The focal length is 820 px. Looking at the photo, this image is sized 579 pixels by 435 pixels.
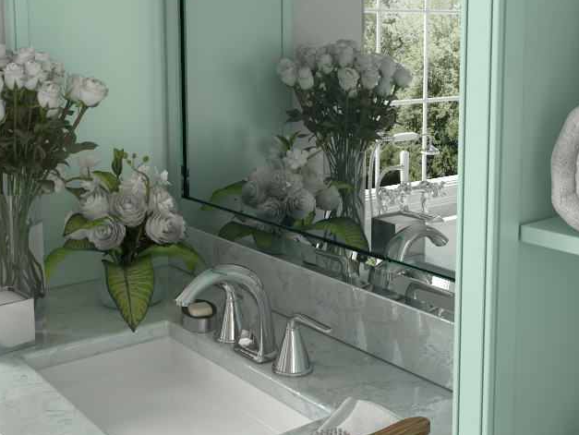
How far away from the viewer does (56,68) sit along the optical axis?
1860 millimetres

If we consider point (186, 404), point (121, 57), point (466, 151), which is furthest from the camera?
point (121, 57)

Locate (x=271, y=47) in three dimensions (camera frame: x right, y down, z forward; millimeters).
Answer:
(-41, -395, 1875)

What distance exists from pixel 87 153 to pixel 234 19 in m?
0.54

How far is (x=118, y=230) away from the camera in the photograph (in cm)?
194

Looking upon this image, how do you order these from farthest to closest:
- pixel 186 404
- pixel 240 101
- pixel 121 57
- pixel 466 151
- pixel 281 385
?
pixel 121 57
pixel 240 101
pixel 186 404
pixel 281 385
pixel 466 151

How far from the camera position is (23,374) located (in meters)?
1.65

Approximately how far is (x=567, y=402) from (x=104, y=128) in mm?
1506

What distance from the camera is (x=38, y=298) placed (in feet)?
6.34

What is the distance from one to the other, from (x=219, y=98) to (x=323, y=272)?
564mm

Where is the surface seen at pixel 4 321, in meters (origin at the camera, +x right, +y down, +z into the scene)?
(-0.59, 0.21, 1.74)

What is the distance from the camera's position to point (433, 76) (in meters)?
1.49

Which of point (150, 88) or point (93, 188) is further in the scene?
point (150, 88)

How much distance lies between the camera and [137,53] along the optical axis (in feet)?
7.23

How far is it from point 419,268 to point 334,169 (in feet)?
0.99

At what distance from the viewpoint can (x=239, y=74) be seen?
6.55 feet

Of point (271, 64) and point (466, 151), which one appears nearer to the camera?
point (466, 151)

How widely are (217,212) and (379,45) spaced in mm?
734

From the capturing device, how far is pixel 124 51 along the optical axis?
2180 millimetres

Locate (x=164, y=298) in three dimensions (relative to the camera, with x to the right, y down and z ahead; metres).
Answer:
(-0.31, 0.20, 2.10)

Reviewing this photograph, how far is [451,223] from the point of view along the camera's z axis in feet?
4.96

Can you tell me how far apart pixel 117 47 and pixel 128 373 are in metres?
0.85

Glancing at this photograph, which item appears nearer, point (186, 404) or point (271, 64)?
point (186, 404)
